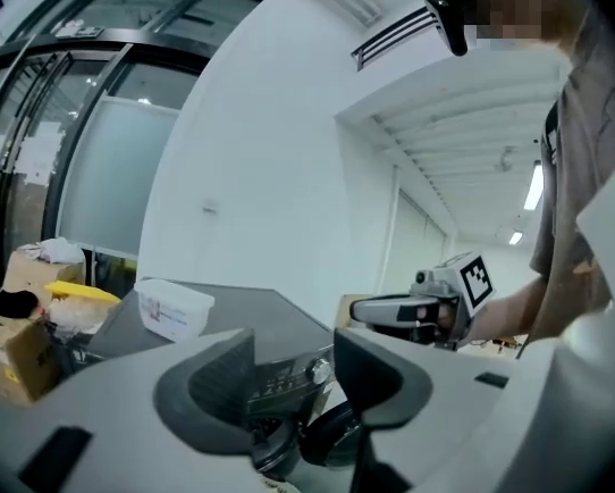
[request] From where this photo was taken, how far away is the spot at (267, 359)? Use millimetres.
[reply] 296 mm.
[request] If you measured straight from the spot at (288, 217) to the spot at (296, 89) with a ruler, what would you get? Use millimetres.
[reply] 1111 mm.
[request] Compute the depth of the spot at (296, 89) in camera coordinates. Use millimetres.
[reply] 1132 mm.
